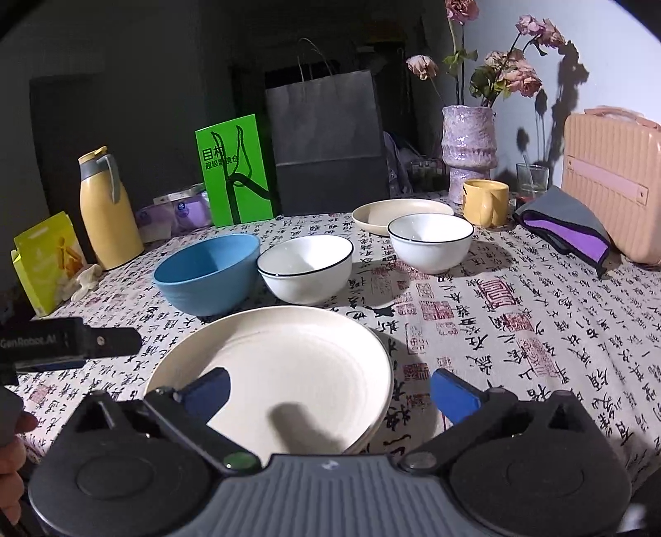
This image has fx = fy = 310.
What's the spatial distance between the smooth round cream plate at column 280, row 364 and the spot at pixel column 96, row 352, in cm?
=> Approximately 18 cm
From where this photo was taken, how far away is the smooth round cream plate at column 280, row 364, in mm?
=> Approximately 289 mm
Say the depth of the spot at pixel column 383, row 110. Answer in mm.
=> Approximately 2792 mm
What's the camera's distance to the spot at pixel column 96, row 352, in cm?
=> Approximately 13 cm
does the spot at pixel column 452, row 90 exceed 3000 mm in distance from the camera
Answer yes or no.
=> No
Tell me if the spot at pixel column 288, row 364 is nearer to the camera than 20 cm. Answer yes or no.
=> No
